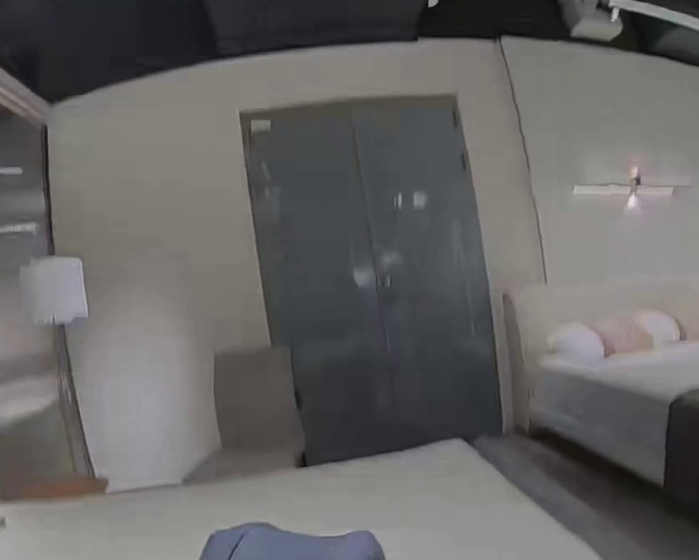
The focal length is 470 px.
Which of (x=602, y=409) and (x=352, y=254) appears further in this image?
(x=352, y=254)

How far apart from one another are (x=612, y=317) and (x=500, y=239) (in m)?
0.899

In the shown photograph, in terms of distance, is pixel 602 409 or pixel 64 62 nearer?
pixel 602 409

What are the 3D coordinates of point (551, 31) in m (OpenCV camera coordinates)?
(1.557, -2.037, 3.239)

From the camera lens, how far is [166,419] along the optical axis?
107.81 inches

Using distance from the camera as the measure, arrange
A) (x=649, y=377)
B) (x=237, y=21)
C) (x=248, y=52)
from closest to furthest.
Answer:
(x=649, y=377), (x=237, y=21), (x=248, y=52)

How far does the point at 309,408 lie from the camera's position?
284.6cm

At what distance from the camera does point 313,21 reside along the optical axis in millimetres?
2738

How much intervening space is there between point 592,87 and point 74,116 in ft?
12.342

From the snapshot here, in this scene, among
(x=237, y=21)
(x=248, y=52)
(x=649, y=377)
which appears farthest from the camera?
(x=248, y=52)

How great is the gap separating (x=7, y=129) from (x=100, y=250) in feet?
3.344

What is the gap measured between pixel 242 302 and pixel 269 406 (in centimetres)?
104.2

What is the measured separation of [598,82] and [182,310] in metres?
3.472

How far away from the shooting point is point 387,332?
9.626 feet

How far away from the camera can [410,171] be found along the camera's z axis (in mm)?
3021

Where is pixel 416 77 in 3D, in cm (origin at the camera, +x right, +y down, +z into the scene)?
(45.3, -140.8, 307.3)

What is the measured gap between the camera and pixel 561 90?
124.27 inches

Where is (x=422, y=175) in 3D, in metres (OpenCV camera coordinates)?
(0.471, -0.694, 3.026)

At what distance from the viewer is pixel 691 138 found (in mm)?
3255

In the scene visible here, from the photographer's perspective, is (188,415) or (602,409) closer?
(602,409)

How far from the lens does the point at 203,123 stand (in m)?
2.920

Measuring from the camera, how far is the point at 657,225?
3.148m

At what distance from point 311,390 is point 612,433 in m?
1.775
